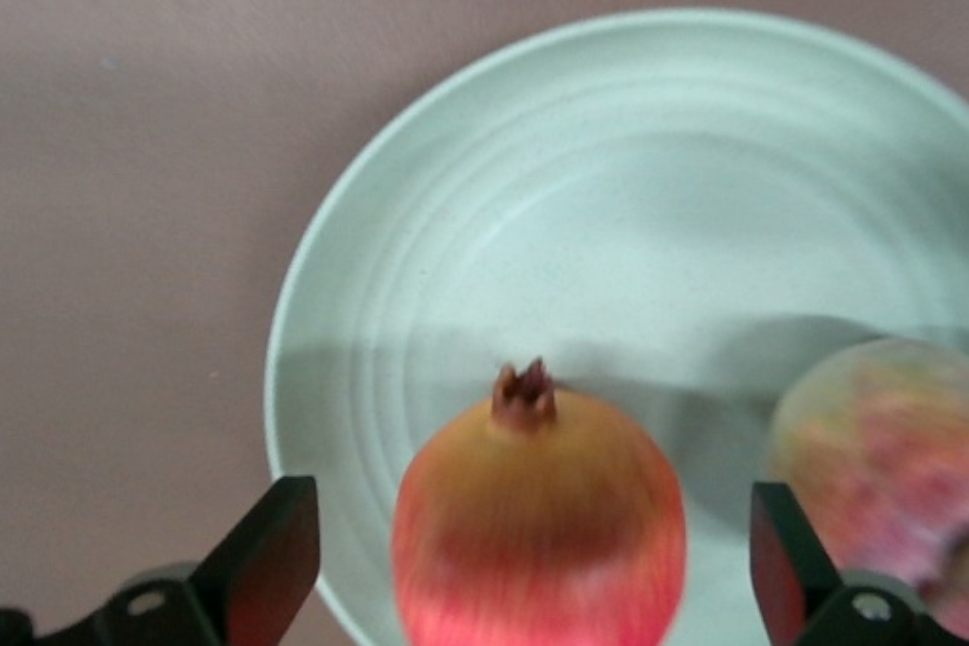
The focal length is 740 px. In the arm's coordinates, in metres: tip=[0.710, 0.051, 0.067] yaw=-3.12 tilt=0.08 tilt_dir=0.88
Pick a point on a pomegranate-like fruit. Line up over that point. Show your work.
Pomegranate-like fruit: pixel (539, 540)
Where the gripper would land: (540, 498)
Error right in the picture ≈ 0.001 m
Error up in the picture ≈ -0.004 m
Picture right, in the arm's axes = (cos(yaw), sin(yaw)) = (cos(-3.12), sin(-3.12)) = (-1.000, -0.022)
Picture up, in the arm's axes = (-sin(yaw), cos(yaw)) = (0.022, -1.000)
Move = error right * picture right + error up * picture up = 0.001 * (-1.000, -0.022) + (-0.004) * (0.022, -1.000) = (-0.001, 0.004) m
Target = tip + move = (0.710, 0.051) + (-0.001, 0.004) = (0.709, 0.055) m
Distance to move = sqrt((-0.001)^2 + 0.004^2) = 0.004 m
Lined up already (within 0.02 m)? 0.004 < 0.02, so yes
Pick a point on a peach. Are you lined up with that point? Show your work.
Peach: pixel (941, 475)
Where the gripper would land: (540, 498)
Error right in the picture ≈ 0.088 m
Error up in the picture ≈ 0.006 m
Picture right, in the arm's axes = (cos(yaw), sin(yaw)) = (cos(-3.12), sin(-3.12)) = (-1.000, -0.022)
Picture up, in the arm's axes = (-sin(yaw), cos(yaw)) = (0.022, -1.000)
Move = error right * picture right + error up * picture up = 0.088 * (-1.000, -0.022) + 0.006 * (0.022, -1.000) = (-0.088, -0.008) m
Target = tip + move = (0.710, 0.051) + (-0.088, -0.008) = (0.622, 0.043) m
Distance to move = sqrt((-0.088)^2 + (-0.008)^2) = 0.088 m
Lined up (within 0.02 m)? 0.088 >= 0.02, so no
